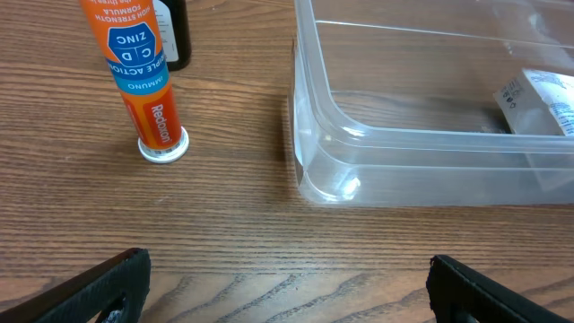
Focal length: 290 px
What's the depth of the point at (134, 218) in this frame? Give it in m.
~0.182 m
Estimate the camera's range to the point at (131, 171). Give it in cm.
~19.8 cm
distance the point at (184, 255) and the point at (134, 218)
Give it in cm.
~4.0 cm
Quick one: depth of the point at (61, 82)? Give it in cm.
~22.6 cm
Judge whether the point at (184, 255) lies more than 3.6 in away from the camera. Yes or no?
Yes
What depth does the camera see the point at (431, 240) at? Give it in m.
~0.209 m
